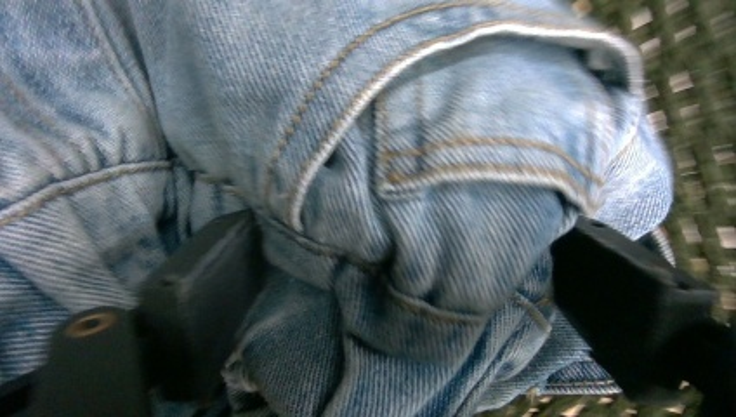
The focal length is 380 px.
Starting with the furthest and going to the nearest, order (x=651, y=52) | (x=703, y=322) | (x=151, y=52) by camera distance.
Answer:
(x=651, y=52) > (x=151, y=52) > (x=703, y=322)

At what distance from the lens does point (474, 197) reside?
0.244 ft

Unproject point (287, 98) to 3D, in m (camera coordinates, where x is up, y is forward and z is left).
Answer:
(0.023, 0.079, 0.017)

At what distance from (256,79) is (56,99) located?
0.238 feet

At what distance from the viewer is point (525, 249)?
0.255ft

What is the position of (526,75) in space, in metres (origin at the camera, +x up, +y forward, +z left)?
(0.030, 0.084, -0.036)

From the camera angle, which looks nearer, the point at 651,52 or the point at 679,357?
the point at 679,357

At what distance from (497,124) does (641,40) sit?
216 mm

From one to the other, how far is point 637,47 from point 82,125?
27.7 cm

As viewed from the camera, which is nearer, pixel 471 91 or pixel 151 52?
pixel 471 91

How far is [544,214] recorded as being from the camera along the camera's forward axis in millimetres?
78

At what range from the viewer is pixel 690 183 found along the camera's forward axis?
0.23m

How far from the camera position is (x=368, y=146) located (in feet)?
0.25

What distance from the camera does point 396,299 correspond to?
79 mm

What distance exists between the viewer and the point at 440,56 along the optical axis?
0.266 ft

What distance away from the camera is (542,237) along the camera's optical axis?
0.08 meters

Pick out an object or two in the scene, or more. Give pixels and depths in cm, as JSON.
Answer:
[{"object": "denim jeans", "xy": [452, 218], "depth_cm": 7.5}]

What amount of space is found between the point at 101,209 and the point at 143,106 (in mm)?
36
